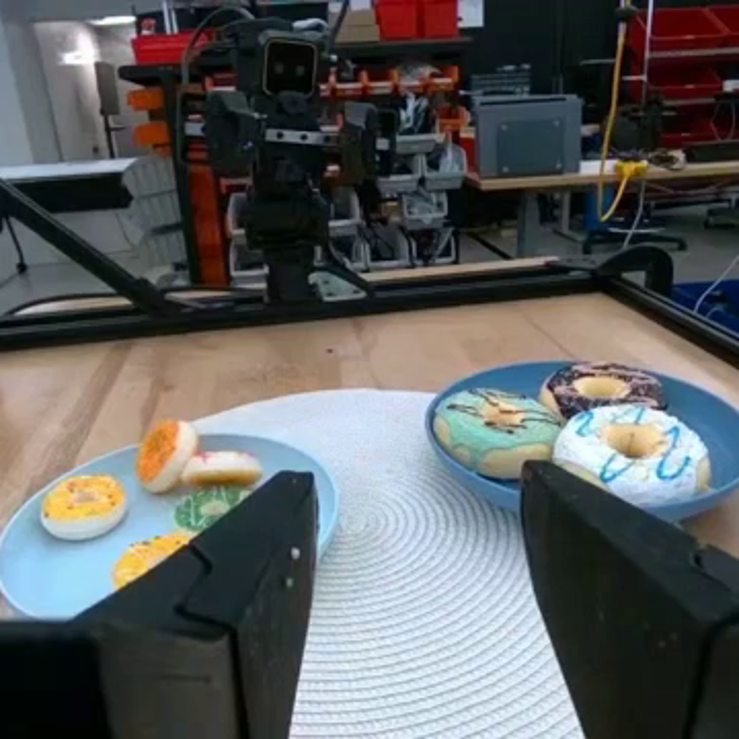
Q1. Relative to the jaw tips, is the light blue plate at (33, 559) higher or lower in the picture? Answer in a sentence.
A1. In the picture, the light blue plate at (33, 559) appears lower than the jaw tips.

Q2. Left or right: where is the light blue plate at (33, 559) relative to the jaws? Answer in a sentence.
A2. Aligning the TCP with the light blue plate at (33, 559) requires a shift to the left.

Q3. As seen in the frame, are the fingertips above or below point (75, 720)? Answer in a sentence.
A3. In the frame, the fingertips are above point (75, 720).

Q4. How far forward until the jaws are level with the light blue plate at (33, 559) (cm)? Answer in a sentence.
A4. Ignoring sideways offset, the light blue plate at (33, 559) is ahead of the fingertips along the tool axis by 20 cm.

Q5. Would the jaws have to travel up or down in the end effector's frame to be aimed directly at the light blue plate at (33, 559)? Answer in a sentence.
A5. In the gripper frame, the vertical direction toward the light blue plate at (33, 559) is down.

